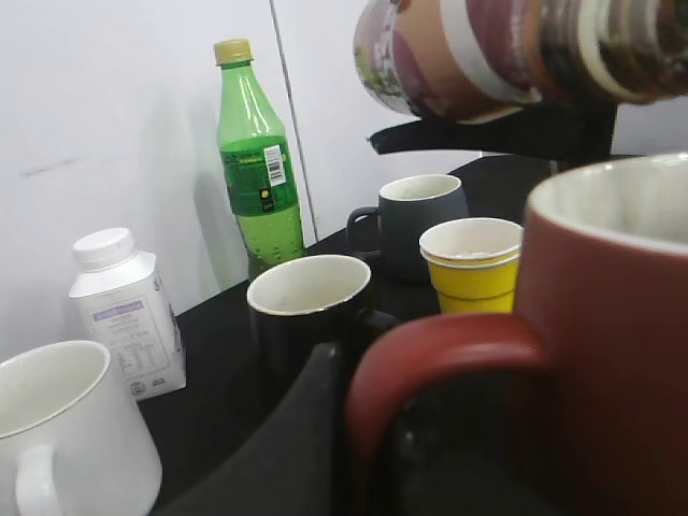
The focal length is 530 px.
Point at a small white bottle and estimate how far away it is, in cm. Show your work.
Pixel: (118, 295)
Endpoints: (98, 233), (150, 395)
Span in pixels = √((150 − 98)² + (395 − 233)²) = 170 px
Actual span ≈ 12.2 cm
Distance from the camera = focal length × actual span / span in pixels = 530 × 12.2 / 170 = 38.0 cm
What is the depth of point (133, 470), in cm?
27.5
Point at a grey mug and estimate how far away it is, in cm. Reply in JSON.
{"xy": [416, 203], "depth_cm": 46.0}
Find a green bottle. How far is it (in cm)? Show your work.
Pixel: (252, 134)
Endpoints: (224, 163), (287, 149)
Span in pixels = √((287 − 224)² + (163 − 149)²) = 65 px
Actual span ≈ 5.5 cm
Distance from the camera = focal length × actual span / span in pixels = 530 × 5.5 / 65 = 44.8 cm
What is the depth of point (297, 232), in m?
0.482
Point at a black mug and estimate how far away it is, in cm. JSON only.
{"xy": [297, 289], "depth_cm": 36.7}
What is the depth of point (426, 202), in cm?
45.8
